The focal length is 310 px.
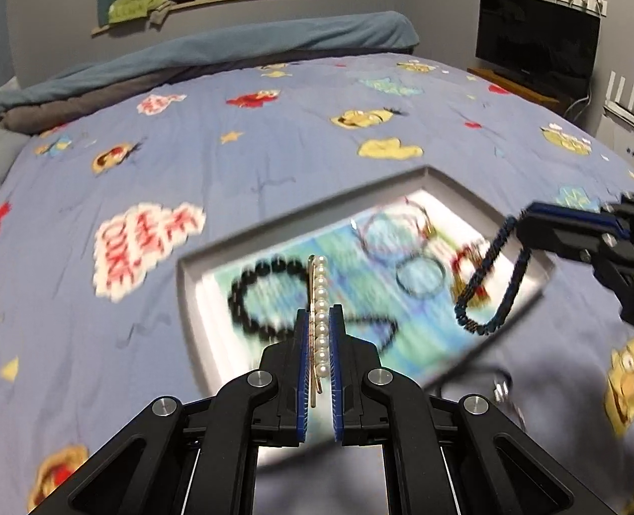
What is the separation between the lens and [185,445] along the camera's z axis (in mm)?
65

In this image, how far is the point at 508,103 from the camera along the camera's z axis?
2.036 ft

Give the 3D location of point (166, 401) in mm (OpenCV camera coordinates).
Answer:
(-40, 39, 70)

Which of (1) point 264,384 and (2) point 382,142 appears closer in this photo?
(1) point 264,384

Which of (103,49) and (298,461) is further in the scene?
(103,49)

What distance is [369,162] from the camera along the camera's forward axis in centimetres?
40.8

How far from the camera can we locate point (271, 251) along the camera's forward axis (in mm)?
300

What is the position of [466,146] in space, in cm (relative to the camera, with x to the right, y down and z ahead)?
(24.6, -18.0, 44.3)

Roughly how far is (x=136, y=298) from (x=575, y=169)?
0.682 m

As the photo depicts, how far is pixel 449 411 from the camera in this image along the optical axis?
72mm

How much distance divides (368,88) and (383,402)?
750 millimetres

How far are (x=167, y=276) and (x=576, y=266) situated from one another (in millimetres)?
438

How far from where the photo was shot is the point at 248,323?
0.246 meters

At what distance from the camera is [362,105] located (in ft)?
1.903

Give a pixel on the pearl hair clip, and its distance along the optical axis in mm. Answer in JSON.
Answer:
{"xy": [319, 297], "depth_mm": 135}

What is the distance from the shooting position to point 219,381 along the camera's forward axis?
0.682 ft

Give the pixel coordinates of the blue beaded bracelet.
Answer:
[497,282]

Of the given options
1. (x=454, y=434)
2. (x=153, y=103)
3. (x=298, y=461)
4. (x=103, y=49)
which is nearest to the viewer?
(x=454, y=434)

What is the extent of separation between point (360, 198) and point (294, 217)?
0.244 feet
